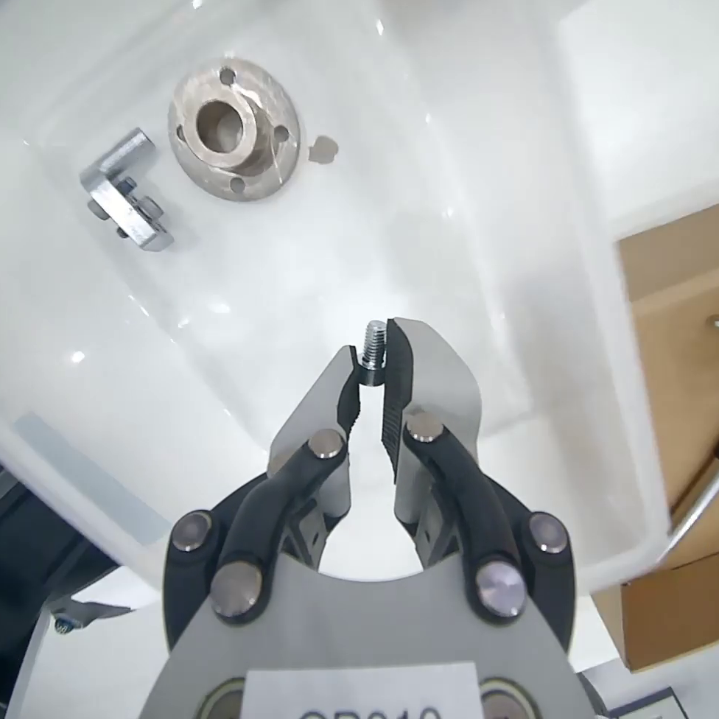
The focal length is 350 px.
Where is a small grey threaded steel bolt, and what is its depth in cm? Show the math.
Position in the image: (373, 342)
Endpoints: (370, 386), (375, 319)
Apparent span = √((375 − 370)² + (386 − 319)²) = 67 px
Actual span ≈ 2.3 cm
Depth = focal length × actual span / apparent span = 350 × 2.3 / 67 = 12.0 cm
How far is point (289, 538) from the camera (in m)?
0.07
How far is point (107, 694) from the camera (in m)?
0.66
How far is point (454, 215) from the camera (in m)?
0.18
